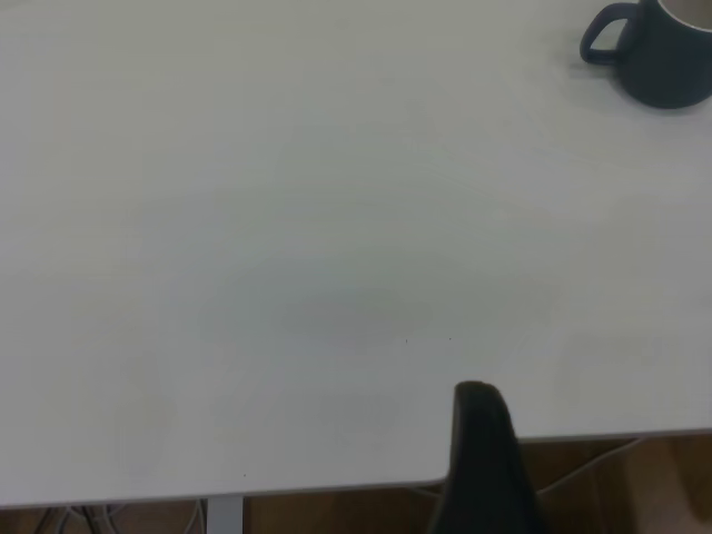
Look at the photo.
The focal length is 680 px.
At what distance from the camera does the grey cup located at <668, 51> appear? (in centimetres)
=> 50.7
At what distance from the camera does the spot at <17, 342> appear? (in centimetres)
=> 47.8
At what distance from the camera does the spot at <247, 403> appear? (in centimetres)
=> 46.0
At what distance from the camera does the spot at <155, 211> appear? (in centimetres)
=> 52.3
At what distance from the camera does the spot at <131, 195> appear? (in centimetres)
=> 52.9
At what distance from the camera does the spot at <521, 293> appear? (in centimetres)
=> 49.5
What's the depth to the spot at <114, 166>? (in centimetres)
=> 54.1
